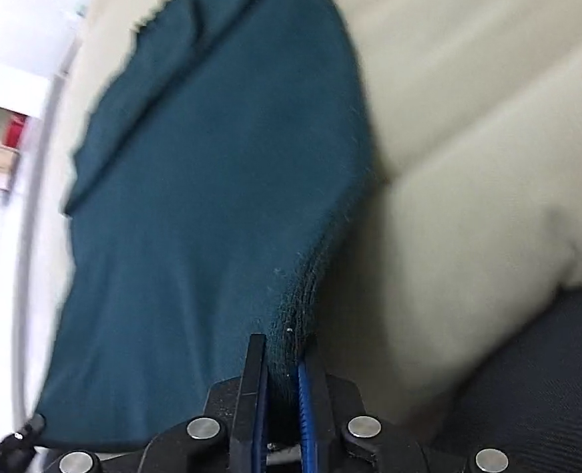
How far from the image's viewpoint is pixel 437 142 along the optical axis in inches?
6.40

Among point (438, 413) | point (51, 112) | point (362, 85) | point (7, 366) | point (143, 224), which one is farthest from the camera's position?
point (51, 112)

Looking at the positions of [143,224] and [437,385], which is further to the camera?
[143,224]

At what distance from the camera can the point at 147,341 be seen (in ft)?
0.94

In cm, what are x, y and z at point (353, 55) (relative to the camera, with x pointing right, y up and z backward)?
(3.4, 9.9, -21.0)

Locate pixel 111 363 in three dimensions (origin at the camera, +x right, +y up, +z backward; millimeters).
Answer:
(-159, -111, -328)

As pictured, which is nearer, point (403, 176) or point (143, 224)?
point (403, 176)

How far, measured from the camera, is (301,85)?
0.23 m

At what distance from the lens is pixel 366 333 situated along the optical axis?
0.530 feet

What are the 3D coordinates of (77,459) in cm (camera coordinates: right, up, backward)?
(-4.0, -4.1, -6.1)

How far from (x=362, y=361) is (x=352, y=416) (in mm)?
83

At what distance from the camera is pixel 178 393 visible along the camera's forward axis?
0.24 metres

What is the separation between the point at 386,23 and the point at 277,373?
183 millimetres

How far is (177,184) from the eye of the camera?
12.07 inches

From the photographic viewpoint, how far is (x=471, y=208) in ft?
0.45

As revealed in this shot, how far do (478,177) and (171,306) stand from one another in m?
0.21

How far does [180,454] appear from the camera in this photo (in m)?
0.07

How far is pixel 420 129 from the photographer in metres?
0.17

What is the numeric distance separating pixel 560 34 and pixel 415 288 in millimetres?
122

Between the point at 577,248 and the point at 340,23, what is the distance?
0.602 ft

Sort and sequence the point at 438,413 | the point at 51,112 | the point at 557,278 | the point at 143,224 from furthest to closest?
1. the point at 51,112
2. the point at 143,224
3. the point at 438,413
4. the point at 557,278

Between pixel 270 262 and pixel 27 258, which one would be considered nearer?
pixel 270 262

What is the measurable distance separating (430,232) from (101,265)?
341 millimetres
